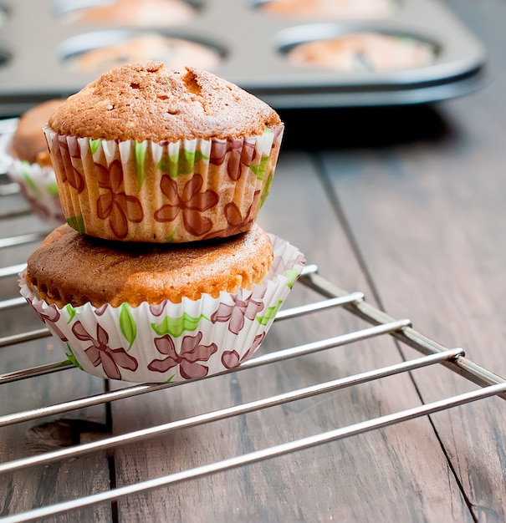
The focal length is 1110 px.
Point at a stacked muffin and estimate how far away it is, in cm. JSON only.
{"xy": [161, 227], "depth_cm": 30.4}
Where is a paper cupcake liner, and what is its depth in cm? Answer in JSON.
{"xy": [172, 329], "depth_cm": 30.0}
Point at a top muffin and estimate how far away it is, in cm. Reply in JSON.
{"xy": [163, 155], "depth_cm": 29.3}
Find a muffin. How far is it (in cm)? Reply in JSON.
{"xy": [158, 301], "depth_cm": 29.7}
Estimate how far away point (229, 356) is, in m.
0.316
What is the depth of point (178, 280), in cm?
29.8
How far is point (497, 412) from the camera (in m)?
0.323
